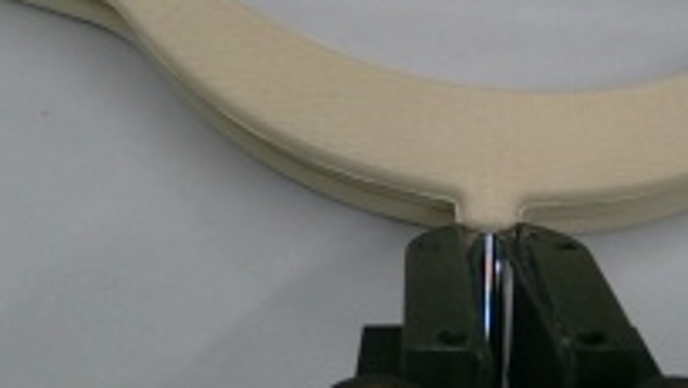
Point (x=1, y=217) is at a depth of 12cm.
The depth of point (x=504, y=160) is 10cm.
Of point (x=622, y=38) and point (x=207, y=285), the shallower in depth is point (x=207, y=285).
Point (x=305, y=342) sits 11cm from the camera.
